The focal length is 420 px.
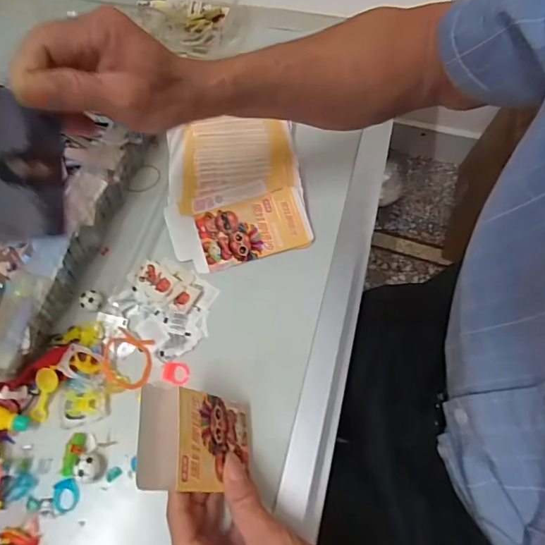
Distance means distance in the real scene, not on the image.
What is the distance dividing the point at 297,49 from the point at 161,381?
1.032ft

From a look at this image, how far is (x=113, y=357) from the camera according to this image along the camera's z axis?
1.333 ft

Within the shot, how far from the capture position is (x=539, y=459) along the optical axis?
290mm

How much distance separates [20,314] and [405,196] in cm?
127.5

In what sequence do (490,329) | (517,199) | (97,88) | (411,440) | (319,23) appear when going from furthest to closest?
(319,23), (411,440), (490,329), (517,199), (97,88)

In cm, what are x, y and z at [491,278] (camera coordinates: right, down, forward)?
(14.4, 0.1, 31.2)

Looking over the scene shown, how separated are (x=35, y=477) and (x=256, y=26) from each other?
0.67m

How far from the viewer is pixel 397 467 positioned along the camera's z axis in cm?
48.7

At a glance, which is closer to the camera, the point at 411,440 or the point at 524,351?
the point at 524,351

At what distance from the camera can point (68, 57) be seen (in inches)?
8.44

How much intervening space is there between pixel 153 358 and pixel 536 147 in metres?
0.34

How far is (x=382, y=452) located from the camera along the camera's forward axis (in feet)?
1.63

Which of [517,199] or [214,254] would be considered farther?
[214,254]

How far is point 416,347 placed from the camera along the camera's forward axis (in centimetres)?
55.5

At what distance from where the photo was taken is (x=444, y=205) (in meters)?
1.41

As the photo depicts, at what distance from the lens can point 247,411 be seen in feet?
1.26

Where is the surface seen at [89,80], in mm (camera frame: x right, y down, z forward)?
(-108, -114, 223)

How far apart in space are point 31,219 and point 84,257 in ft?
0.70

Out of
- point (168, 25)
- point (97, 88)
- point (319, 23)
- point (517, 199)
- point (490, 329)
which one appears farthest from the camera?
point (319, 23)

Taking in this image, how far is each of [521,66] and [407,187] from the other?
118.0cm

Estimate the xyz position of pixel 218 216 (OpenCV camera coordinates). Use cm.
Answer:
(-6.1, -6.4, 45.3)

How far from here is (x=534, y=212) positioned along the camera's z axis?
277 mm

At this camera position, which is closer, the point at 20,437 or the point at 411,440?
the point at 20,437
